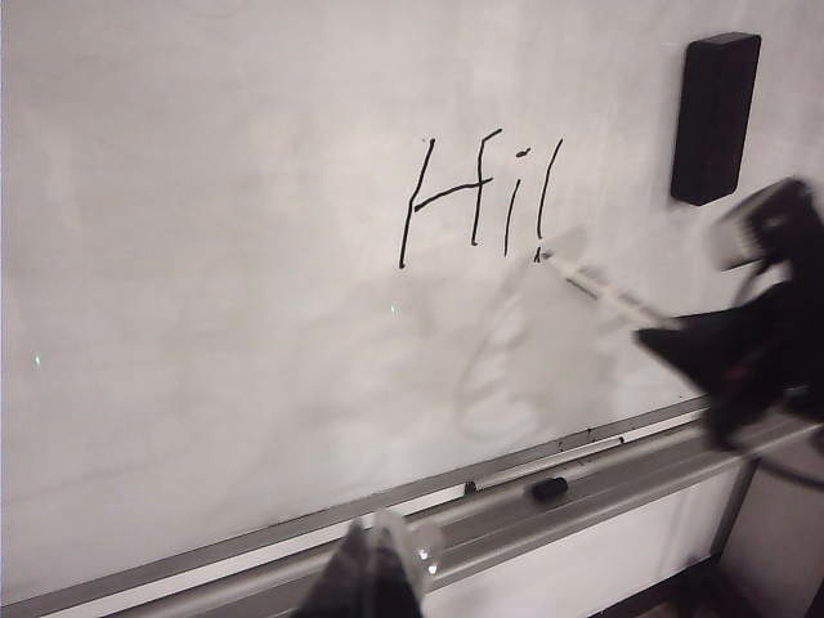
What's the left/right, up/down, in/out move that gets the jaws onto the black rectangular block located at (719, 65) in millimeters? 219 mm to the right, 142 mm up, 309 mm forward
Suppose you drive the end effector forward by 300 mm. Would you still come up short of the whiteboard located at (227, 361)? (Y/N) N
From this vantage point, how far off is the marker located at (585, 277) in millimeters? about 474 mm
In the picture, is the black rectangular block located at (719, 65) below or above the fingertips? above
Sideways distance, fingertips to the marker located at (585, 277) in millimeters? 140 mm to the right
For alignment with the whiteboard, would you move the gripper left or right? left
